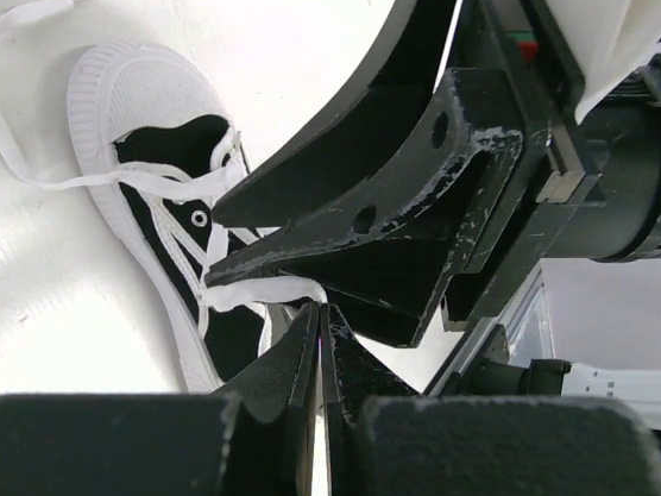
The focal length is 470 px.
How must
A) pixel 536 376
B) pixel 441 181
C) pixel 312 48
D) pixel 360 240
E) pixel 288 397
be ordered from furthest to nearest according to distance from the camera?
pixel 536 376, pixel 312 48, pixel 360 240, pixel 441 181, pixel 288 397

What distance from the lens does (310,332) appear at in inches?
4.57

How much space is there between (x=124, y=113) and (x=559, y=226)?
0.680ft

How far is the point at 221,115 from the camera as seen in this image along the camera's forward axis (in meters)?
0.277

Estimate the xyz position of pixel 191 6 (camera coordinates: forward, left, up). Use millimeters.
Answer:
(303, 90, 157)

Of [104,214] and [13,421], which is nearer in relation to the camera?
[13,421]

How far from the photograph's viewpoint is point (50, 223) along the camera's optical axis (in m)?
0.241

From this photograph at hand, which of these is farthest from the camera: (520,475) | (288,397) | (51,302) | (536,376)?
(536,376)

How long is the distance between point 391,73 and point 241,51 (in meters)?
0.226

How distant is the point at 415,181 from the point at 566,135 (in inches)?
1.29

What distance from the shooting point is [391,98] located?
0.149 metres

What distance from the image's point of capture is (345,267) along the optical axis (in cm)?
15.6

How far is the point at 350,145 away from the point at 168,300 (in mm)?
162

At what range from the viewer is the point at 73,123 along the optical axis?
23.7 centimetres

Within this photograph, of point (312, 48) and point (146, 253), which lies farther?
point (312, 48)

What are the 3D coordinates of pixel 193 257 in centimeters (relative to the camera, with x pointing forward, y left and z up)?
(24.2, 7.2, -0.5)

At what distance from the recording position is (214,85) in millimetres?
317

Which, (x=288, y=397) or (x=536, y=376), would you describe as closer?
(x=288, y=397)

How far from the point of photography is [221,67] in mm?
322

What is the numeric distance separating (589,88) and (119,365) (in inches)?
10.54

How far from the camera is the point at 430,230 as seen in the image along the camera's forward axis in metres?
0.124

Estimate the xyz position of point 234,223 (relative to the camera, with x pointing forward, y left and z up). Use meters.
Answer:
(0.196, 0.040, 0.010)

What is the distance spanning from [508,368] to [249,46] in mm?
505
